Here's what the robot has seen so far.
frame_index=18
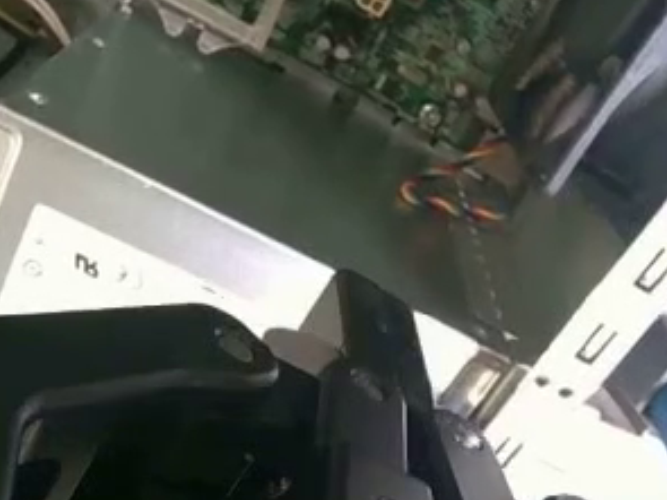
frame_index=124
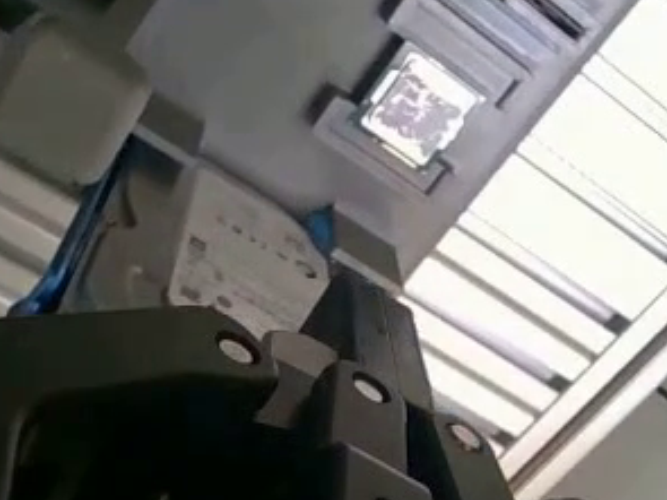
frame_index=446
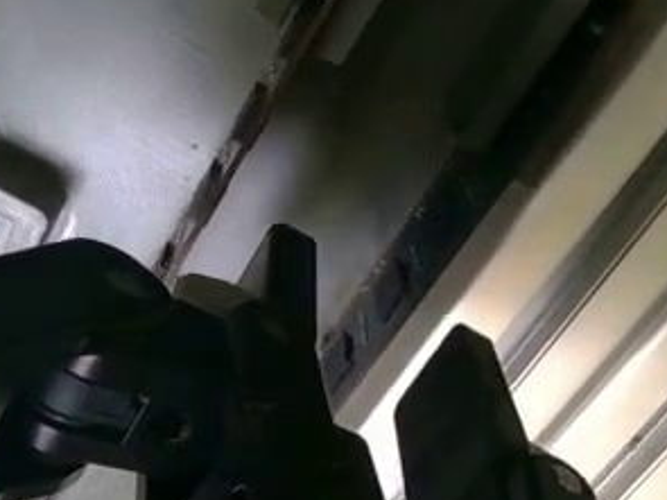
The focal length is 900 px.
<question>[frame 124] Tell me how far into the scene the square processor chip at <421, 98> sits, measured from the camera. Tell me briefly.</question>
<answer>The camera is 337 mm from the square processor chip at <421, 98>.</answer>
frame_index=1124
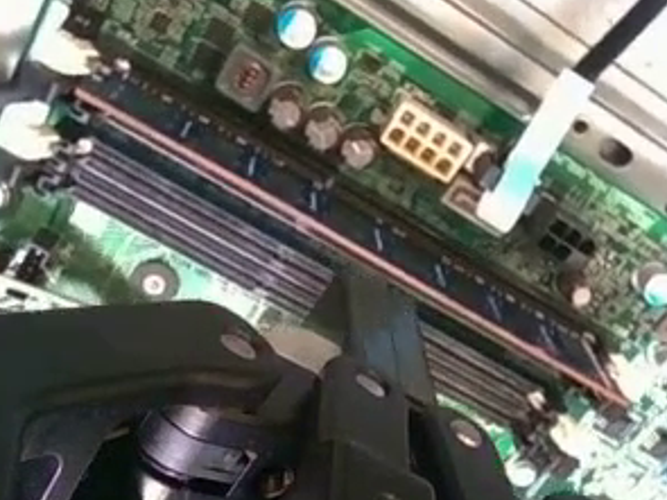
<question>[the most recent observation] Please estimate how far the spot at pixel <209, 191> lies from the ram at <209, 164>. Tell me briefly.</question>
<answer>About 35 mm apart.</answer>
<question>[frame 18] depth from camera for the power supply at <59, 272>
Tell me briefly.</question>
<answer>Roughly 221 mm.</answer>
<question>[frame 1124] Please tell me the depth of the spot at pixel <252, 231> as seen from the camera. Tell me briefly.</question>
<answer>I'd say 212 mm.</answer>
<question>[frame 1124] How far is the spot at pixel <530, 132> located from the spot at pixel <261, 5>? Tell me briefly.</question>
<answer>It comes to 64 mm.</answer>
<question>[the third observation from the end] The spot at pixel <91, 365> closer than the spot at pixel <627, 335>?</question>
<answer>Yep.</answer>
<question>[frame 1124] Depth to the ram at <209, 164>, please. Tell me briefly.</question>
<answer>It's about 177 mm away.</answer>
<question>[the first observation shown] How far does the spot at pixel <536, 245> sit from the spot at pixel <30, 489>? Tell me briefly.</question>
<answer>approx 204 mm</answer>
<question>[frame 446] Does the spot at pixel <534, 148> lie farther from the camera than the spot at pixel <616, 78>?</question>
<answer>Nope.</answer>
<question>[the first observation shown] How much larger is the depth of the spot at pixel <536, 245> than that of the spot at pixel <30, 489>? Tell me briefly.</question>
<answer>My estimate is 180 mm.</answer>
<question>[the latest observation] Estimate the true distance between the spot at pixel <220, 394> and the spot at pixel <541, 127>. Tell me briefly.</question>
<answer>Somewhere around 112 mm.</answer>
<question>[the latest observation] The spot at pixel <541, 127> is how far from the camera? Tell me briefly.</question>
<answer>Looks like 193 mm.</answer>
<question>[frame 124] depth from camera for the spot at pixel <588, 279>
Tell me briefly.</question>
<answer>Around 397 mm.</answer>
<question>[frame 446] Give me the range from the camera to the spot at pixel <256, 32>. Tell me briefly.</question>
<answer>That's 153 mm.</answer>
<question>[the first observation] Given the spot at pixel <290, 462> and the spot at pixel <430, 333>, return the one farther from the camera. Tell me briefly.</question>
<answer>I'd go with the spot at pixel <430, 333>.</answer>
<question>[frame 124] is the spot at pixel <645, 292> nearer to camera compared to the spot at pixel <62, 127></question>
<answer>Nope.</answer>
